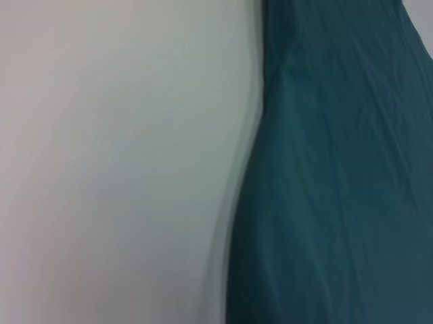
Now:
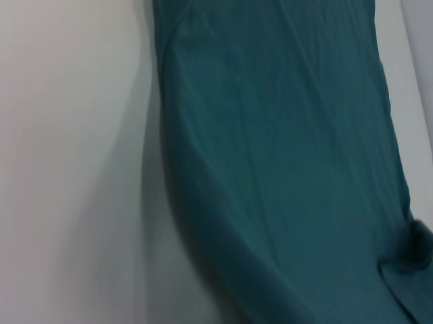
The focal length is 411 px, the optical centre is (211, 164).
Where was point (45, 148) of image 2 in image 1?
[194, 203]
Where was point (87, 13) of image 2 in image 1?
[227, 91]
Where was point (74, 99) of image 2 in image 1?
[216, 162]
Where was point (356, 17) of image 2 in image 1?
out of view
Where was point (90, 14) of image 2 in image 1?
[229, 92]
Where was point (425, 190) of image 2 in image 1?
out of view
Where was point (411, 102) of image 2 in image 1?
out of view
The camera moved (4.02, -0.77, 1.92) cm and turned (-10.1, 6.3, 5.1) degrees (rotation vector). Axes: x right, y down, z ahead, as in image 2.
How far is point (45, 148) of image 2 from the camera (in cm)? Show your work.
In image 1: (194, 203)
Lens distortion: small
Corrected for the turn = (194, 203) rotated by (10.1, -6.3, -5.1) degrees = (149, 134)
Disparity in x = 149 - 45 = 104 px
Pixels from centre = 149 - 211 = -62 px
Depth = (focal length * move right - pixels from centre * move ahead) / disparity = (411 * 4.02 - (-62) * 1.92) / 104 = (1652.22 - (-119.04)) / 104 = 1771.26 / 104 = 17.0 cm
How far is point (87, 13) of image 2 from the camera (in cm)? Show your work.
In image 1: (227, 91)
Lens distortion: small
Corrected for the turn = (227, 91) rotated by (10.1, -6.3, -5.1) degrees = (171, 14)
Disparity in x = 171 - 87 = 84 px
Pixels from centre = 171 - 211 = -40 px
Depth = (focal length * move right - pixels from centre * move ahead) / disparity = (411 * 4.02 - (-40) * 1.92) / 84 = (1652.22 - (-76.8)) / 84 = 1729.02 / 84 = 20.6 cm
